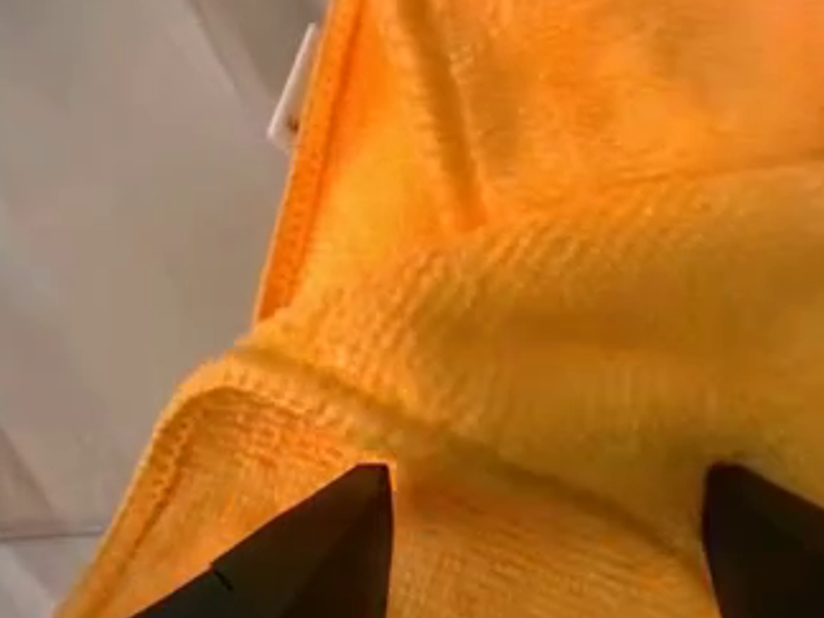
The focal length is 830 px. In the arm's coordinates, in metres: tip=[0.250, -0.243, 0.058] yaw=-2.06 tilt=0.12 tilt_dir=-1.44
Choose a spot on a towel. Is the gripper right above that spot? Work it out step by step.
Towel: at (713, 219)
Spot straight below the gripper: (559, 509)
Gap right in the image ≈ 0.018 m
Gap up in the image ≈ 0.038 m
Image right, in the arm's axes = (cos(yaw), sin(yaw)) = (cos(-2.06), sin(-2.06)) = (-0.470, -0.883)
Image up, in the arm's axes = (-sin(yaw), cos(yaw)) = (0.883, -0.470)
Move = gap right · image right + gap up · image up = 0.018 · (-0.470, -0.883) + 0.038 · (0.883, -0.470) = (0.025, -0.034) m
New position = tip + move = (0.250, -0.243) + (0.025, -0.034) = (0.275, -0.277) m
Distance to move = √(0.025² + (-0.034)²) = 0.042 m
Lined up (within 0.02 m)? 0.042 ≥ 0.02, so no
